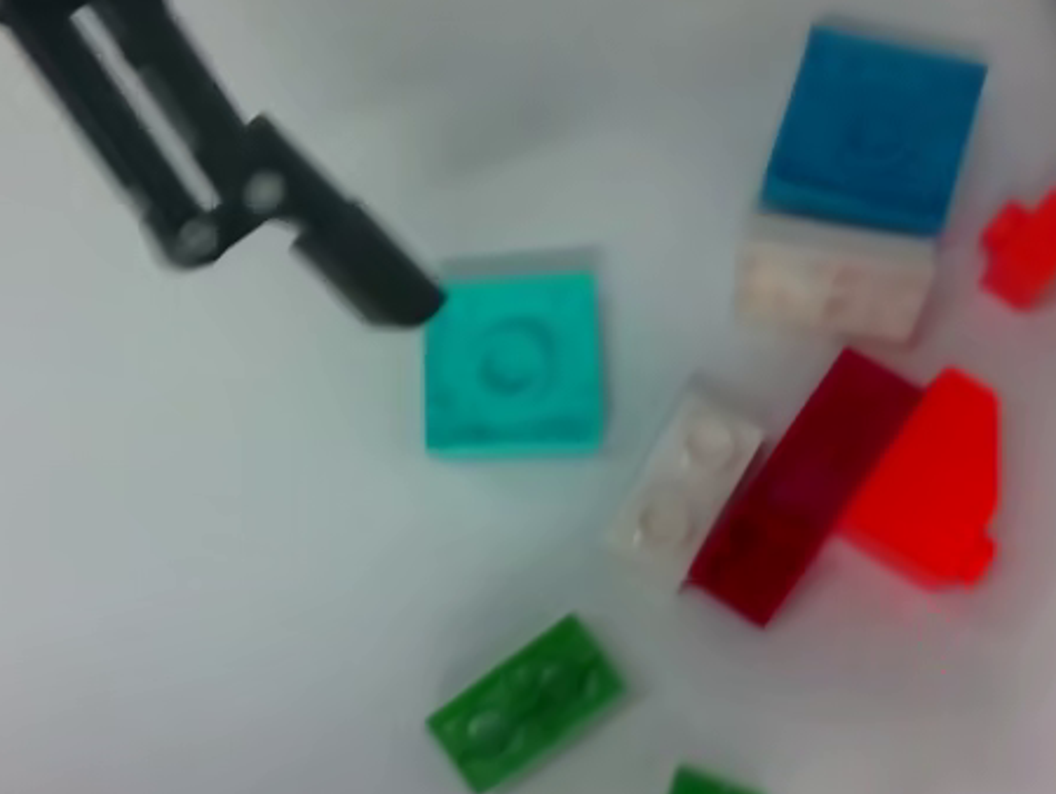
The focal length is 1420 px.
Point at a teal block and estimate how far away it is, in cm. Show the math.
Position in the image: (517, 360)
Endpoints: (515, 273), (515, 456)
Apparent size = 456 - 273 = 183 px
Real size ≈ 3.4 cm
Depth = focal length × real size / apparent size = 1420 × 3.4 / 183 = 26.4 cm
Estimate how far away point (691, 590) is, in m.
0.251
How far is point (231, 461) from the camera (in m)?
0.268
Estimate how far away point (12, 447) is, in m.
0.274
